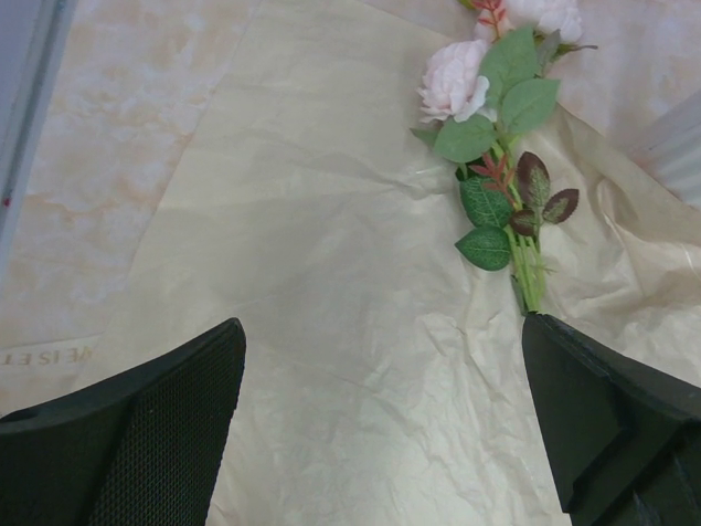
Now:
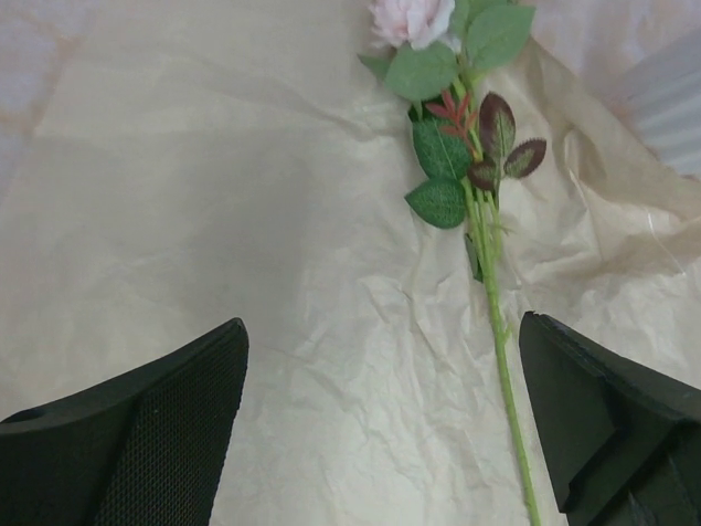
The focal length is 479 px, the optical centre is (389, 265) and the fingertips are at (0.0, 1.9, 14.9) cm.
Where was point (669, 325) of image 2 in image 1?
out of view
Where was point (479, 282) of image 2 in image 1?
[526, 318]
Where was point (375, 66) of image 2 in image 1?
[425, 137]
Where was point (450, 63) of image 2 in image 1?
[489, 130]
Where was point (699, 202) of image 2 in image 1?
out of view
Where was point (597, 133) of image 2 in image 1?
[624, 180]
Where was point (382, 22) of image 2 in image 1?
[430, 102]
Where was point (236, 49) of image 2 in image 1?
[312, 131]
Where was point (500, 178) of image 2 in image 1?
[539, 224]
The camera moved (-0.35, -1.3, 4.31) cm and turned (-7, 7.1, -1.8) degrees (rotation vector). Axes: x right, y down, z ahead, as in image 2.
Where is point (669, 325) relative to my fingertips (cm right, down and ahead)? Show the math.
In image 1: out of view, so can't triangulate
Depth by eye ≈ 30.5 cm
Right of the camera ≈ 18.0 cm
Down from the camera ≈ 3.9 cm
From the fingertips = (right, down, depth) − fingertips = (18.0, 3.9, 30.5) − (0.0, 1.9, 14.9) = (18.0, 2.0, 15.6) cm
Between the fingers? no
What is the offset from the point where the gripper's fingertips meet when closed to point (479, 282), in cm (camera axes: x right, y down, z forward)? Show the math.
In image 1: (526, 318)
Lens distortion: small
Without the rotation = (526, 318) rotated by (7, -7.1, 1.8) degrees = (462, 262)
Disparity in y = 262 − 282 = -20 px
Pixels from centre = 262 − 265 = -3 px
Depth = (focal length × move down − pixels from centre × move ahead) ÷ disparity = (479 × (-1.3) − (-3) × 4.31) ÷ (-20) = (-622.7 − (-12.93)) ÷ (-20) = -609.77 ÷ (-20) = 30.5 cm
Right of the camera = (x − centre x) × depth ÷ focal length = (479 − 389) × 30.5 ÷ 479 = 5.7 cm
Down from the camera = (y − centre y) × depth ÷ focal length = (282 − 265) × 30.5 ÷ 479 = 1.1 cm
From the fingertips = (right, down, depth) − fingertips = (5.7, 1.1, 30.5) − (0.0, 1.9, 14.9) = (5.7, -0.8, 15.6) cm
Between the fingers? no
